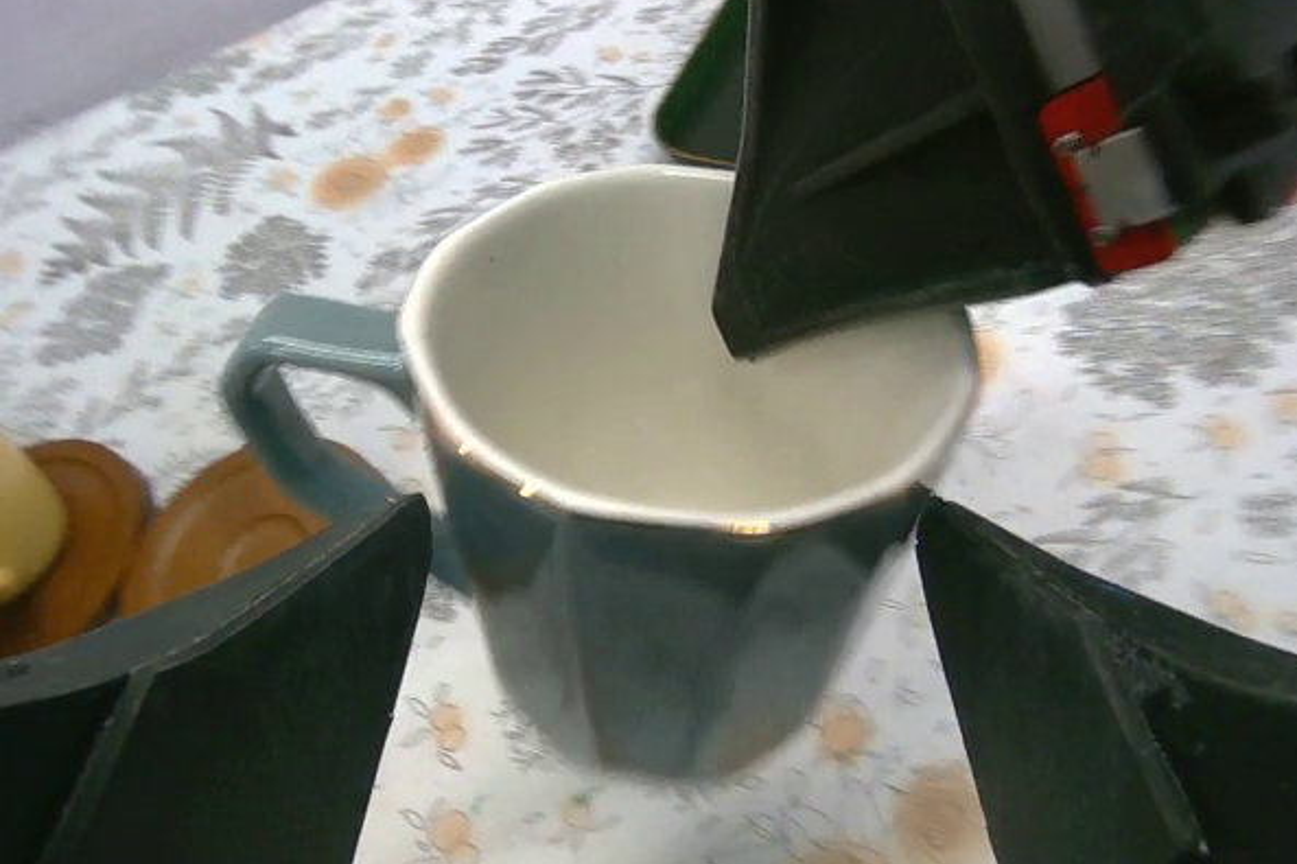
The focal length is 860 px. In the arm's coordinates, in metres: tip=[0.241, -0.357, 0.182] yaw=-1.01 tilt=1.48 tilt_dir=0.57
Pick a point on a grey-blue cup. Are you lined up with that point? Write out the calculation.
Grey-blue cup: at (672, 523)
Where the gripper would land, going straight down: (732, 747)
Gap right in the image ~ 0.004 m
Gap up in the image ~ -0.022 m (as if seen from straight overhead; perspective puts the point's pixel above the landing spot)
Image right, in the arm's axes = (cos(yaw), sin(yaw)) = (cos(-1.01), sin(-1.01)) = (0.532, -0.847)
Image up, in the arm's axes = (-sin(yaw), cos(yaw)) = (0.847, 0.532)
Move = gap right * image right + gap up * image up = 0.004 * (0.532, -0.847) + (-0.022) * (0.847, 0.532) = (-0.017, -0.015) m
Target = tip + move = (0.241, -0.357) + (-0.017, -0.015) = (0.224, -0.372) m
Distance to move = sqrt((-0.017)**2 + (-0.015)**2) = 0.023 m
Lined up (within 0.02 m)? 0.023 >= 0.02, so no
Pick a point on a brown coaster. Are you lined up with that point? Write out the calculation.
Brown coaster: at (103, 491)
Where the gripper would land, going straight down: (732, 747)
Gap right in the image ~ -0.261 m
Gap up in the image ~ 0.106 m
Image right, in the arm's axes = (cos(yaw), sin(yaw)) = (cos(-1.01), sin(-1.01)) = (0.532, -0.847)
Image up, in the arm's axes = (-sin(yaw), cos(yaw)) = (0.847, 0.532)
Move = gap right * image right + gap up * image up = -0.261 * (0.532, -0.847) + 0.106 * (0.847, 0.532) = (-0.049, 0.277) m
Target = tip + move = (0.241, -0.357) + (-0.049, 0.277) = (0.192, -0.080) m
Distance to move = sqrt((-0.049)**2 + 0.277**2) = 0.281 m
Lined up (within 0.02 m)? 0.281 >= 0.02, so no
